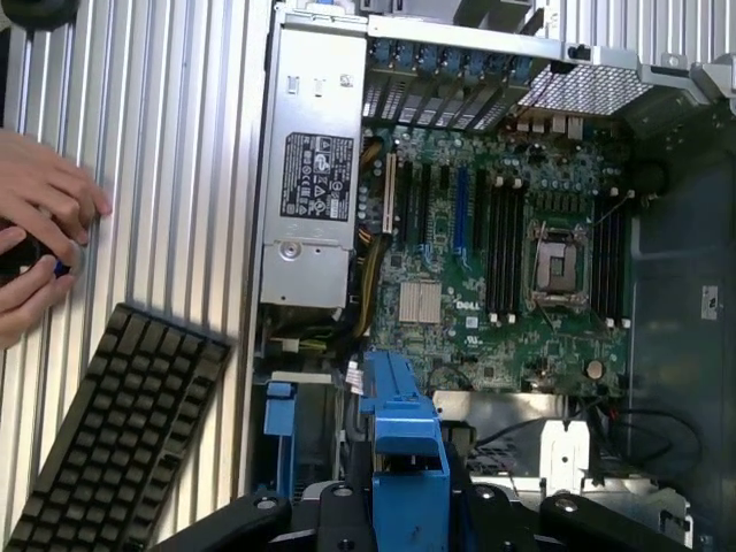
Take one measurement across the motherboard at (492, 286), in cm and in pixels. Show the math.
True size ≈ 28.3 cm
Edges: (491, 388), (496, 133)
Size in the image = √((496 − 491)² + (388 − 133)²) = 255 px
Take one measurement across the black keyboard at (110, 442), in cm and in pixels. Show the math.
True size ≈ 11.9 cm
Edges: (64, 422), (177, 473)
Size in the image = √((177 − 64)² + (473 − 422)²) = 124 px
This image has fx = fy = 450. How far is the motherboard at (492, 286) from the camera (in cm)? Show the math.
Distance = focal length × true size / size in the image = 450 × 28.3 / 255 = 49.9 cm
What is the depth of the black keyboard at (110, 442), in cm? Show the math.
Distance = focal length × true size / size in the image = 450 × 11.9 / 124 = 43.2 cm
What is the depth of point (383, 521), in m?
0.102
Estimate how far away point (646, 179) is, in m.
0.488
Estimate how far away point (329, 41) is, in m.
0.341
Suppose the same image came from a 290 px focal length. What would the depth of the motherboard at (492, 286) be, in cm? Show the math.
Distance = focal length × true size / size in the image = 290 × 28.3 / 255 = 32.2 cm
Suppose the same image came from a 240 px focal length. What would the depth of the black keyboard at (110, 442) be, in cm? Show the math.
Distance = focal length × true size / size in the image = 240 × 11.9 / 124 = 23.0 cm
